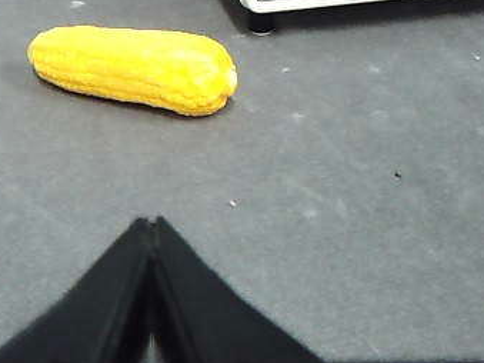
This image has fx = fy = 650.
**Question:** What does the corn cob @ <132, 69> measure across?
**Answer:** Just about 1.6 in.

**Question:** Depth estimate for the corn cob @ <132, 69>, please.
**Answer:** Somewhere near 14.3 in.

